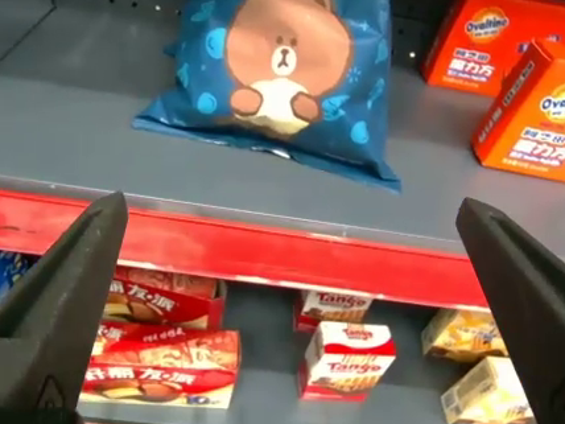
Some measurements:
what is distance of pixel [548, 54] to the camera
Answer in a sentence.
Pixel [548, 54] has a depth from the camera of 306 mm.

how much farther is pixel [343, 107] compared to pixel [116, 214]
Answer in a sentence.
Seen from the camera, pixel [343, 107] lies further off than pixel [116, 214] by about 163 mm.

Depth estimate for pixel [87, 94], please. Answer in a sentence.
The distance between the lens and pixel [87, 94] is 331 mm.

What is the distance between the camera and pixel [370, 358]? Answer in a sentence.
In this image, the depth of pixel [370, 358] is roughly 525 mm.

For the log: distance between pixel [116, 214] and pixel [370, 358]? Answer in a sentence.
The Euclidean distance from pixel [116, 214] to pixel [370, 358] measures 474 mm.

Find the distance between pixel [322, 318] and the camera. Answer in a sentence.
The estimated depth of pixel [322, 318] from the camera is 633 mm.

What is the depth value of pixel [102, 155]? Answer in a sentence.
Pixel [102, 155] appears at a camera distance of 285 mm.

